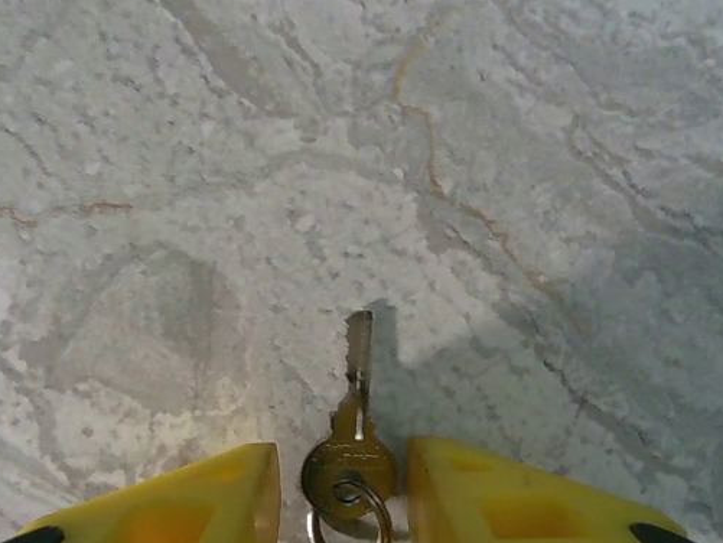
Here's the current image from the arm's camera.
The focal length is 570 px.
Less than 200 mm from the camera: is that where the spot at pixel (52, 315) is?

Yes.

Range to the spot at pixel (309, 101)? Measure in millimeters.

92

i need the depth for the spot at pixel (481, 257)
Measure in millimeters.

92

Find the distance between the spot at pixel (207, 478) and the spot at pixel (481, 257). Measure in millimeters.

53

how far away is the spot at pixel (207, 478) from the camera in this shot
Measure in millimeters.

77

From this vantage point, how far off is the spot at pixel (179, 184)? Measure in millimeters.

94

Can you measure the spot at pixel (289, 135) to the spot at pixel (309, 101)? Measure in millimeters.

6

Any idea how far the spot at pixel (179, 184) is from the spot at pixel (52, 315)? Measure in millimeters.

33

